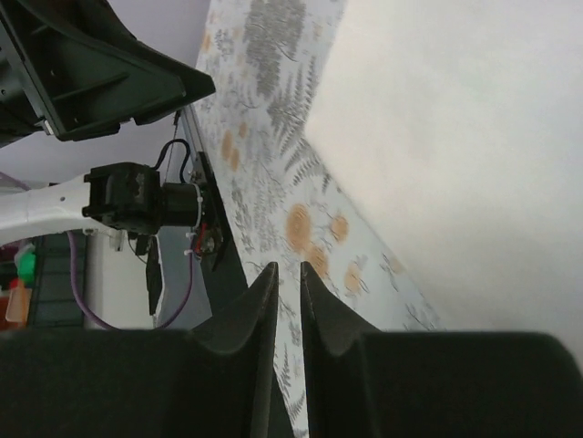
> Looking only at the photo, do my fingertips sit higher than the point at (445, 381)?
yes
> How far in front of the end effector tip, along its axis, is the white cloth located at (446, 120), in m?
0.058 m
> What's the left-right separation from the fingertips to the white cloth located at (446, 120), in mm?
right 71 mm
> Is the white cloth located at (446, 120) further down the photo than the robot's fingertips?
no
